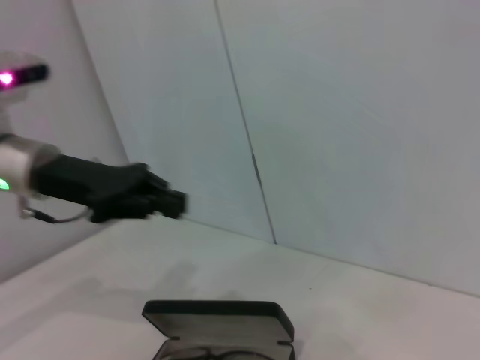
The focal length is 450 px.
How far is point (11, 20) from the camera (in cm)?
84.3
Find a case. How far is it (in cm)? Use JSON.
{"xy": [217, 315], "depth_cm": 46.4}
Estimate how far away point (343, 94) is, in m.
0.520
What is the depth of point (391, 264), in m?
0.589
